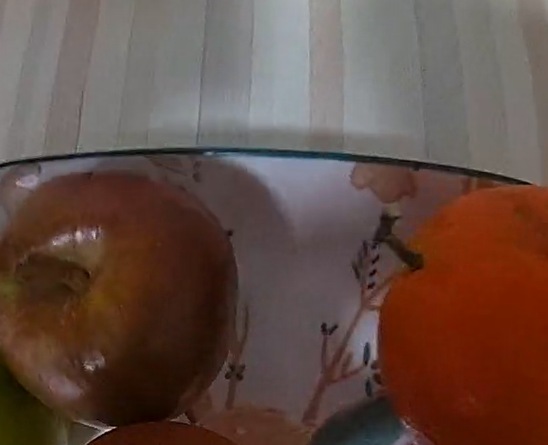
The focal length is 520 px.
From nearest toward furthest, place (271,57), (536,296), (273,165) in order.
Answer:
(536,296) < (273,165) < (271,57)

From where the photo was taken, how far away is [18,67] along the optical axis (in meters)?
0.188

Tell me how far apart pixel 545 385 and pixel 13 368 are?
11.1 centimetres

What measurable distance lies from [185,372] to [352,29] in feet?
0.454

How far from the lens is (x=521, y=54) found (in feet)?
0.582

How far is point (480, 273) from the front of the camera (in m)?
0.093

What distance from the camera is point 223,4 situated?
0.187 meters

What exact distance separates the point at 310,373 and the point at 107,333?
75 mm

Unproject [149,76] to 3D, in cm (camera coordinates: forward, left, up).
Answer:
(18.2, 4.2, 5.5)

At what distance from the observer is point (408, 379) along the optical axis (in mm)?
101

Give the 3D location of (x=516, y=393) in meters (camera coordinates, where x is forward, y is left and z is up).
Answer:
(0.084, -0.045, -0.027)

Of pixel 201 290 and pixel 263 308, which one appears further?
pixel 263 308

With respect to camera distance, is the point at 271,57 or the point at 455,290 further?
the point at 271,57

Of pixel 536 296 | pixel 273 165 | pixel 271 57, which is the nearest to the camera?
pixel 536 296

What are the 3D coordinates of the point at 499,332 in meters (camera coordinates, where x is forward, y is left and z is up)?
(0.087, -0.041, -0.017)

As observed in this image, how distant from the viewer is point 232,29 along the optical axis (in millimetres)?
184

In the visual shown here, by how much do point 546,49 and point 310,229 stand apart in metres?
0.126

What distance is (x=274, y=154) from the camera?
5.68 inches

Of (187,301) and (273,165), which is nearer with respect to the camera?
(187,301)

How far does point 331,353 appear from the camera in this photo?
15.2 cm

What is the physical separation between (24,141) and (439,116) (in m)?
0.149

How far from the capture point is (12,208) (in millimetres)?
155

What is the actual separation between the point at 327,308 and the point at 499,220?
0.069m
